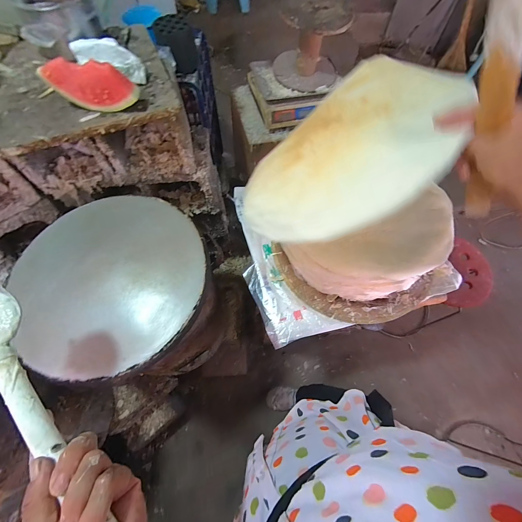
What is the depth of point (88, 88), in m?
0.45
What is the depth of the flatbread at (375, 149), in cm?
39.7
